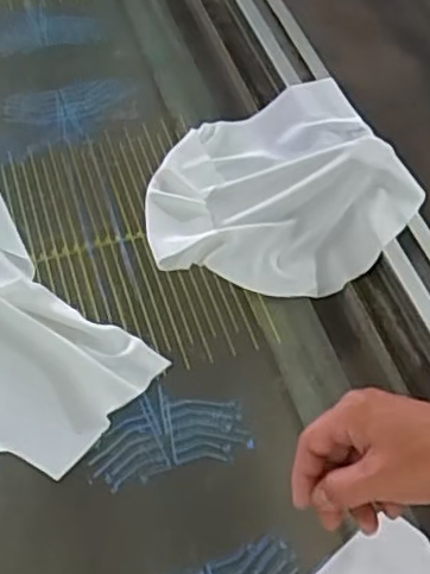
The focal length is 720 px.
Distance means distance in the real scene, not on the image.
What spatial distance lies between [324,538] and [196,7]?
2.018ft

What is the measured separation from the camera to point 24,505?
530 mm

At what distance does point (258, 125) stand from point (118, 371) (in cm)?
30.5

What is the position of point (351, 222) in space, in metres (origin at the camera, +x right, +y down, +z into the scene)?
(0.124, -0.060, 0.668)

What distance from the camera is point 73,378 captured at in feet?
1.90

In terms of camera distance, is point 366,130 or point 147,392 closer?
point 147,392

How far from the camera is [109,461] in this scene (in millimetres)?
551

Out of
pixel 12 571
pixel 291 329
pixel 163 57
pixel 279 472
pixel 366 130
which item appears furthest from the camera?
pixel 163 57

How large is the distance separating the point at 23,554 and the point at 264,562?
0.550 feet

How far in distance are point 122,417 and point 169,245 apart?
165 mm

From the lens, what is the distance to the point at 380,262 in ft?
2.11

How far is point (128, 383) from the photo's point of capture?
57.9 cm

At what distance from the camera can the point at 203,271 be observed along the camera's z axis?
646 mm

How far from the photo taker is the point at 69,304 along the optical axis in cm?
61.2

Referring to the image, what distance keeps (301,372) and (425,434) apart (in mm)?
163

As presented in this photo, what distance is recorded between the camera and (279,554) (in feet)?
1.72

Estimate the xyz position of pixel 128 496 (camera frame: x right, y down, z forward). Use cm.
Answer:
(-6.4, 15.2, 54.0)

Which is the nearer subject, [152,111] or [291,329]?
[291,329]

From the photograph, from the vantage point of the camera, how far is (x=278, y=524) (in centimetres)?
53.8

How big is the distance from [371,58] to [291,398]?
1502 millimetres

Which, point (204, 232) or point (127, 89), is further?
point (127, 89)

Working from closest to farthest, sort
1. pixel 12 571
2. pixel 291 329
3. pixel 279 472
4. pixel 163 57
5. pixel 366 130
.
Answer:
pixel 12 571
pixel 279 472
pixel 291 329
pixel 366 130
pixel 163 57

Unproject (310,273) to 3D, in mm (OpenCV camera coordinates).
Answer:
(86, -13, 658)
